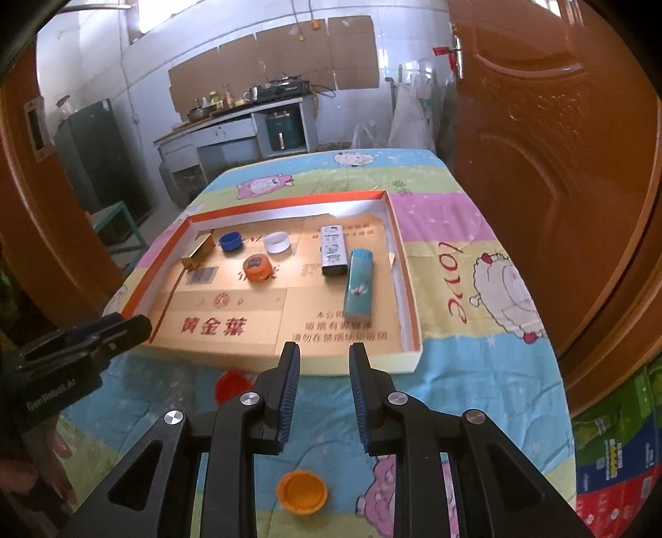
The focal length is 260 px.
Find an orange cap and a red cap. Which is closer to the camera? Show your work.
Orange cap: pixel (258, 270), depth ≈ 25.5 cm
Red cap: pixel (231, 383), depth ≈ 17.9 cm
Compare the depths: 17.9 < 25.5
Closer to the camera: red cap
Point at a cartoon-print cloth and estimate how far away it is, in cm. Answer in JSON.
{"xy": [488, 355], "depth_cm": 17.1}
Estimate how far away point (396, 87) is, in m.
1.467
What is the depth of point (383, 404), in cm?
7.6
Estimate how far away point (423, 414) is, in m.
0.068
